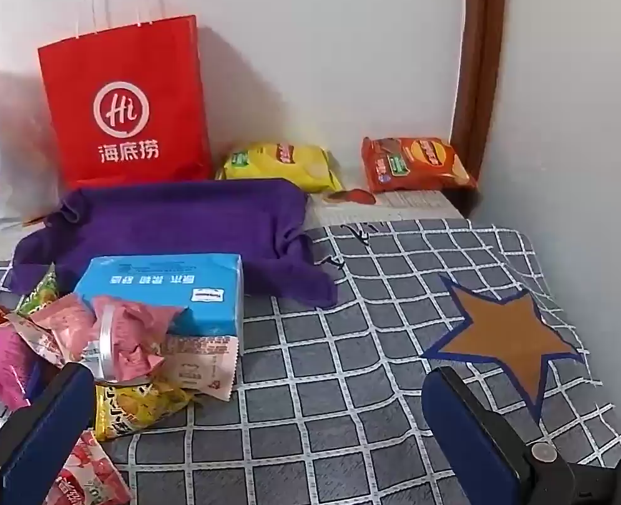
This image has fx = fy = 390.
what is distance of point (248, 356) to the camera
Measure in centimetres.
33 cm or so.
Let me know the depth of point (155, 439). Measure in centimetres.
Looks like 24 cm.
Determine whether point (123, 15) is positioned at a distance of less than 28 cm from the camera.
No
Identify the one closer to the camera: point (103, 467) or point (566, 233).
Pretty sure it's point (103, 467).
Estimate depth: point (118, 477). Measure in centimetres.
21 cm.
